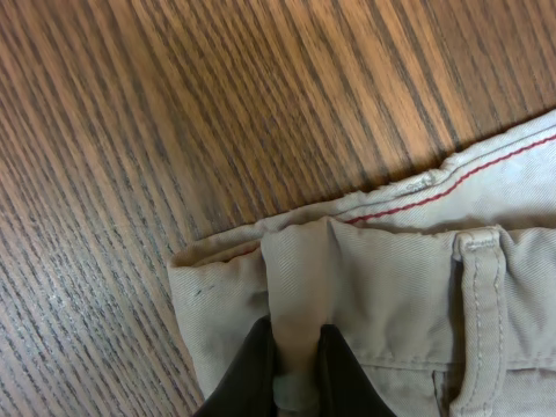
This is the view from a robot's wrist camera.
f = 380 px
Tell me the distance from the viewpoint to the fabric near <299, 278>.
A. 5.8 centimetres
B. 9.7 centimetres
B.
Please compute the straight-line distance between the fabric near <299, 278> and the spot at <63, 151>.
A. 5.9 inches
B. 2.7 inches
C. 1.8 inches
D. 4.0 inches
B.
